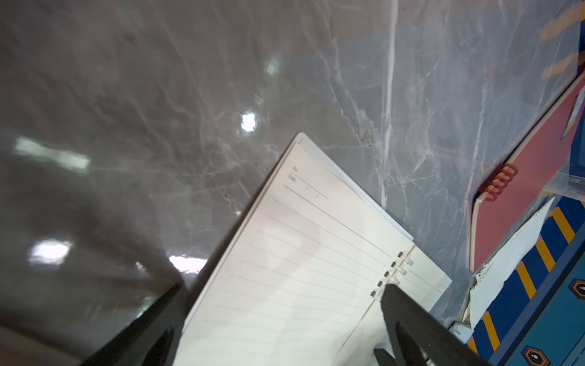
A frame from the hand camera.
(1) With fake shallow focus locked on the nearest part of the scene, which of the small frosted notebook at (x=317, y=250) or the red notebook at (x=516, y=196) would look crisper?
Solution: the small frosted notebook
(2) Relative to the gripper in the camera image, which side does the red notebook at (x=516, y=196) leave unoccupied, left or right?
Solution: left
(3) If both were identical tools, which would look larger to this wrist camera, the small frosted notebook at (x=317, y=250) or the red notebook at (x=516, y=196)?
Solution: the small frosted notebook
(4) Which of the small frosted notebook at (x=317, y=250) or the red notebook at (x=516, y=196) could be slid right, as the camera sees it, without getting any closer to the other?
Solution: the red notebook
